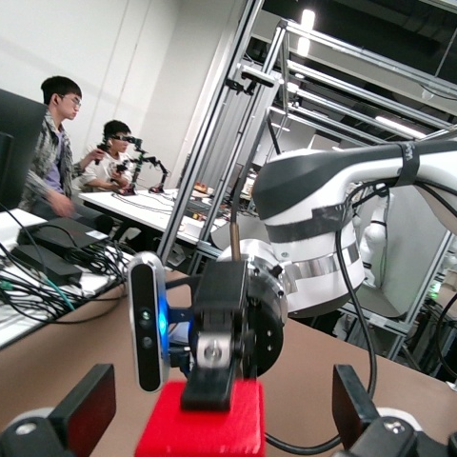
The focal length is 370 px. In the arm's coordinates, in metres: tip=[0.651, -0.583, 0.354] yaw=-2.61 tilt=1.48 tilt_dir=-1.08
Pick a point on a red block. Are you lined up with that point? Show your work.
Red block: pixel (174, 432)
Spot straight below the gripper: (195, 446)
Error right in the image ≈ -0.012 m
Error up in the image ≈ 0.008 m
Image right, in the arm's axes = (cos(yaw), sin(yaw)) = (cos(-2.61), sin(-2.61)) = (-0.862, -0.507)
Image up, in the arm's axes = (-sin(yaw), cos(yaw)) = (0.507, -0.862)
Move = error right × image right + error up × image up = -0.012 × (-0.862, -0.507) + 0.008 × (0.507, -0.862) = (0.014, -0.001) m
New position = tip + move = (0.651, -0.583) + (0.014, -0.001) = (0.665, -0.584) m
Distance to move = √(0.014² + (-0.001)²) = 0.014 m
Lined up (within 0.02 m)? 0.014 < 0.02, so yes
